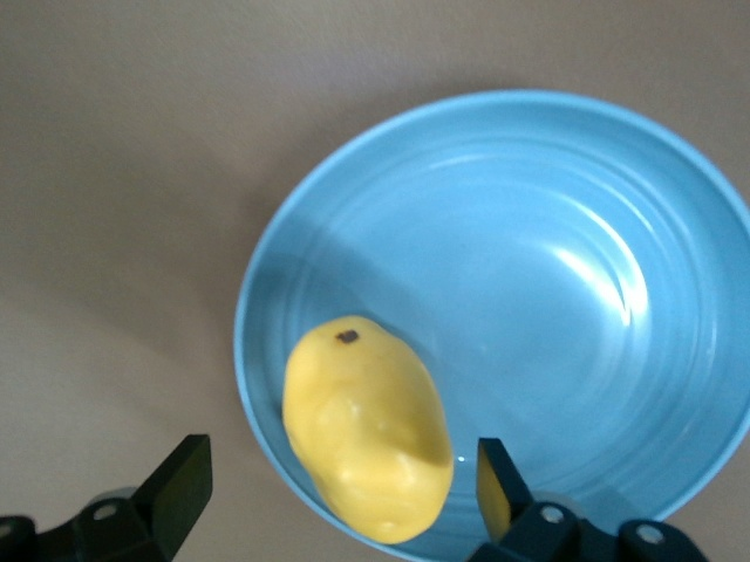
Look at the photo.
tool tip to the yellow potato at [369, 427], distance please approx. 2.8 cm
